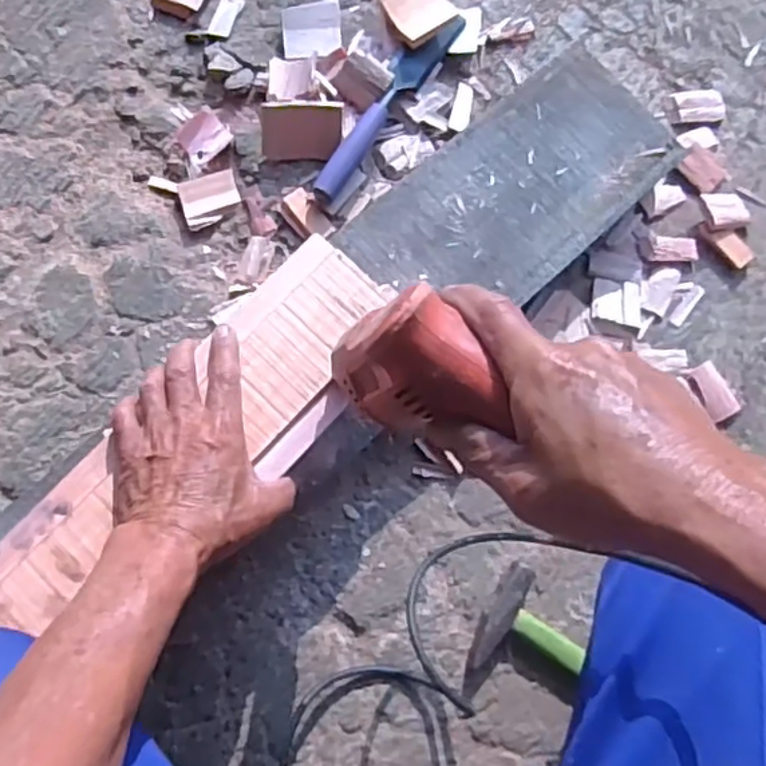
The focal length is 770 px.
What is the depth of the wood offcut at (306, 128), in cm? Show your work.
Edge pixels: (261, 132), (342, 132)
Actual size ≈ 7.7 cm
Size in the image = 342 - 261 = 81 px
Depth = focal length × actual size / size in the image = 770 × 7.7 / 81 = 73.2 cm
